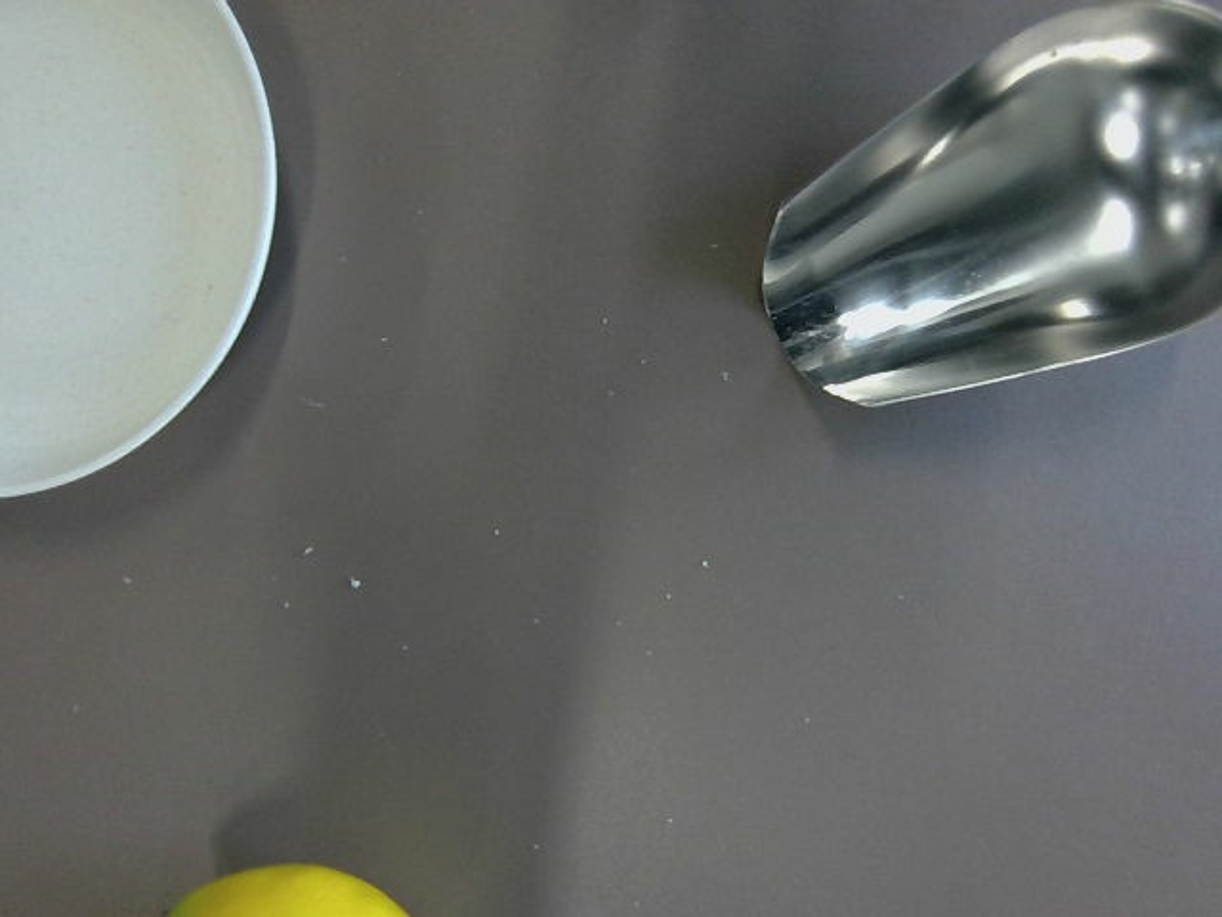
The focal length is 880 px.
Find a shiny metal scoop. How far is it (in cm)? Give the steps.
Location: (1024, 228)
Endpoints: (971, 70), (1041, 370)
Size in pixels = sqrt((1041 - 971)^2 + (370 - 70)^2) = 308 px
Real size: about 9.3 cm
Distance = focal length * real size / size in pixels = 880 * 9.3 / 308 = 26.6 cm
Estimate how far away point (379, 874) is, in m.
0.303
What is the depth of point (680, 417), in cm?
29.5
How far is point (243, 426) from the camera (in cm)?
30.3
